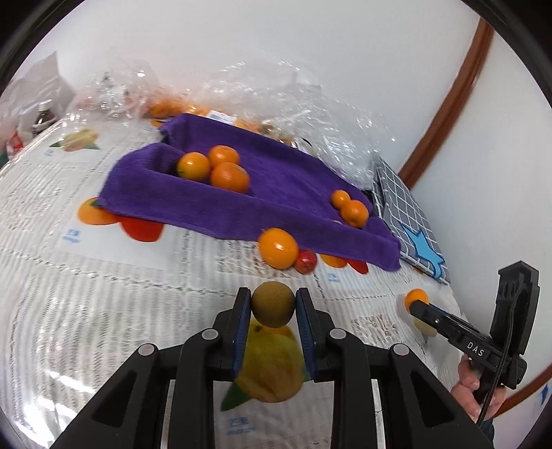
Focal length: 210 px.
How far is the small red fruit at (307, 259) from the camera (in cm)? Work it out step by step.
True span ≈ 2.2 cm
Opposite edges: (301, 273), (311, 251)
Span in pixels = √((311 − 301)² + (273 − 251)²) = 24 px
Distance = focal length × true span / span in pixels = 210 × 2.2 / 24 = 19.3 cm
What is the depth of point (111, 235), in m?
0.129
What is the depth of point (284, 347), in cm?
13.6
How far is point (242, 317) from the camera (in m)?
0.094
